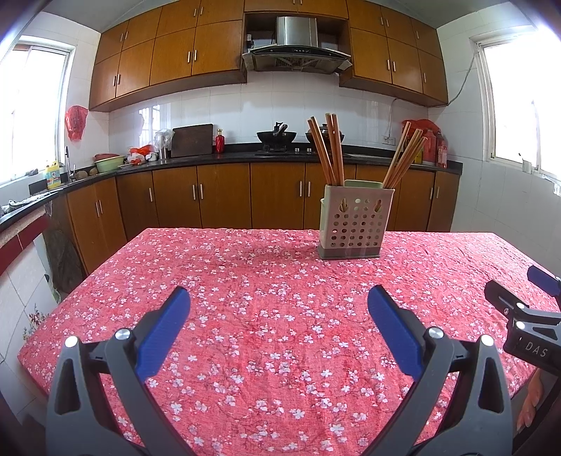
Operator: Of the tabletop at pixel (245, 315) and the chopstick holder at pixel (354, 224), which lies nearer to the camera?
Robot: The tabletop
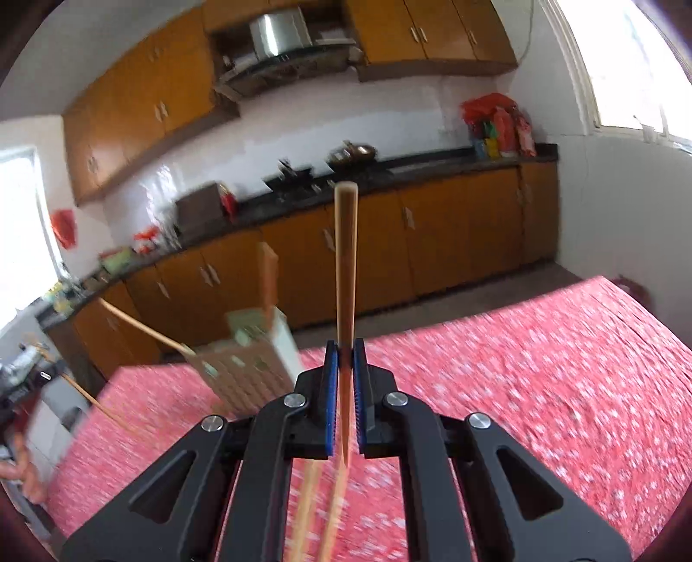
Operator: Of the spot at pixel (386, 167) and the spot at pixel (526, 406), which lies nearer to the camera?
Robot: The spot at pixel (526, 406)
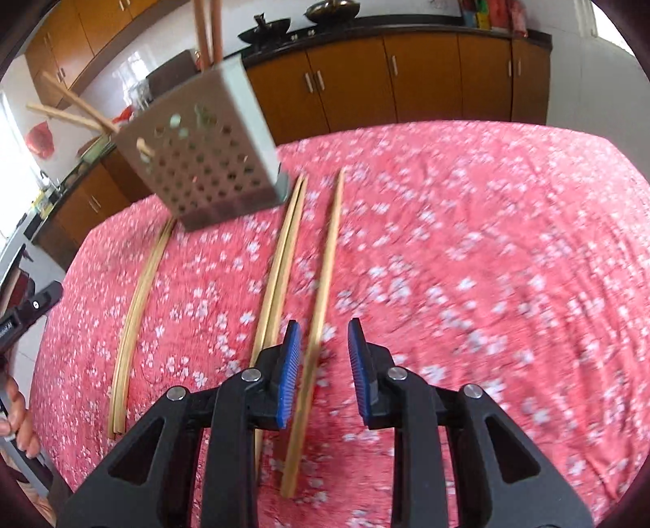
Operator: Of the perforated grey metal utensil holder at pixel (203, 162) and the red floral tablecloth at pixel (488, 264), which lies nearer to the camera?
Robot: The red floral tablecloth
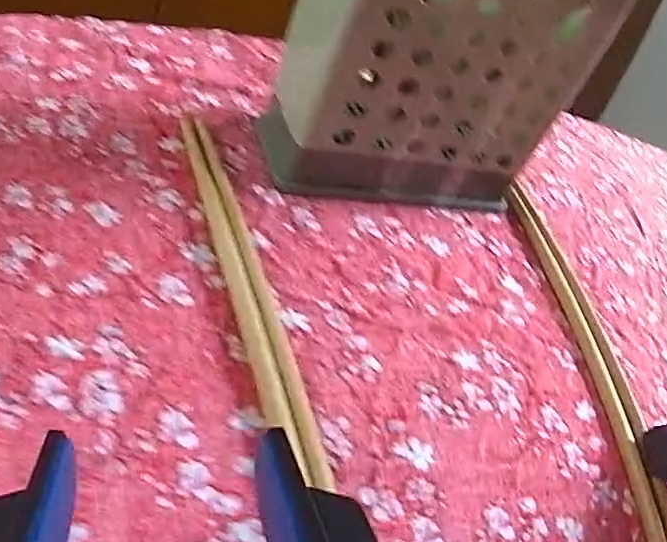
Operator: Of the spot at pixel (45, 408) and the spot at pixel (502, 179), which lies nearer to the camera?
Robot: The spot at pixel (45, 408)
